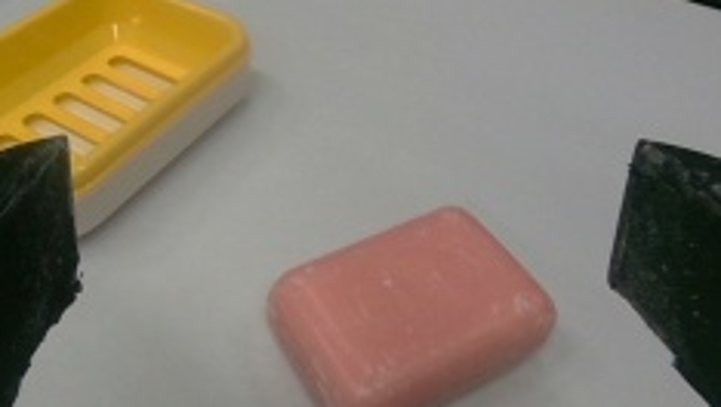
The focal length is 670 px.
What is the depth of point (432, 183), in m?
0.281
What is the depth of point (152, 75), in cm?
31.1
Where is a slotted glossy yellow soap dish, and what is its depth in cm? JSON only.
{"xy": [115, 72], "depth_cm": 31.0}
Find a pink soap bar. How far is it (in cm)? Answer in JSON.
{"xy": [411, 316], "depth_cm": 19.6}
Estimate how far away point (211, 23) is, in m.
0.301
